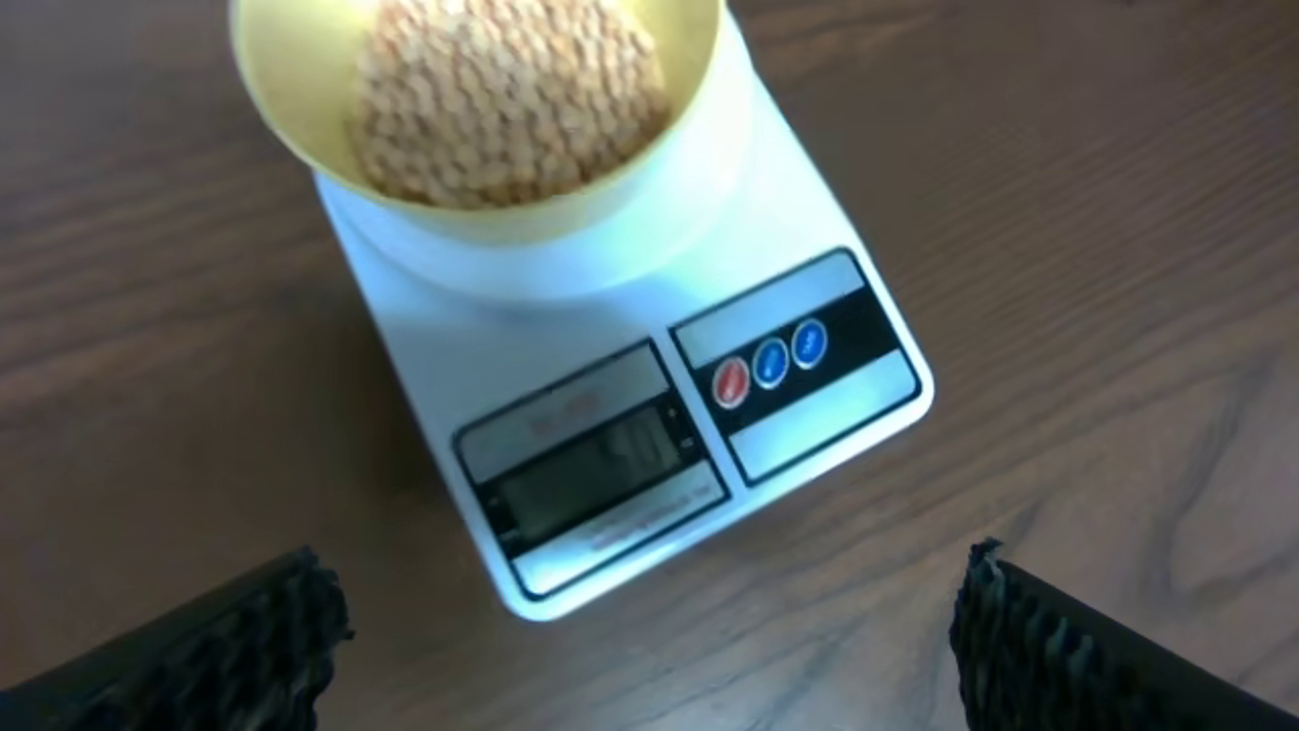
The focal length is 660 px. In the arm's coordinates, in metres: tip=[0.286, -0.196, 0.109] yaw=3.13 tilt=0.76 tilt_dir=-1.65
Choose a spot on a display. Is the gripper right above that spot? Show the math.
Display: pixel (599, 466)
Spot straight below the gripper: (625, 584)
Offset right in the image ≈ -0.008 m
Offset up in the image ≈ 0.034 m
Image right, in the arm's axes = (cos(yaw), sin(yaw)) = (cos(3.13), sin(3.13)) = (-1.000, 0.012)
Image up, in the arm's axes = (-sin(yaw), cos(yaw)) = (-0.012, -1.000)
Move = offset right × image right + offset up × image up = -0.008 × (-1.000, 0.012) + 0.034 × (-0.012, -1.000) = (0.008, -0.034) m
Goal = tip + move = (0.286, -0.196) + (0.008, -0.034) = (0.294, -0.230) m
Length of the move = √(0.008² + (-0.034)²) = 0.035 m
Lined up (within 0.02 m)? 0.035 ≥ 0.02, so no
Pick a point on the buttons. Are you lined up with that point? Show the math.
Buttons: pixel (772, 366)
Spot straight below the gripper: (625, 584)
Offset right in the image ≈ 0.044 m
Offset up in the image ≈ 0.067 m
Image right, in the arm's axes = (cos(yaw), sin(yaw)) = (cos(3.13), sin(3.13)) = (-1.000, 0.012)
Image up, in the arm's axes = (-sin(yaw), cos(yaw)) = (-0.012, -1.000)
Move = offset right × image right + offset up × image up = 0.044 × (-1.000, 0.012) + 0.067 × (-0.012, -1.000) = (-0.045, -0.066) m
Goal = tip + move = (0.286, -0.196) + (-0.045, -0.066) = (0.241, -0.262) m
Length of the move = √((-0.045)² + (-0.066)²) = 0.080 m
Lined up (within 0.02 m)? 0.080 ≥ 0.02, so no
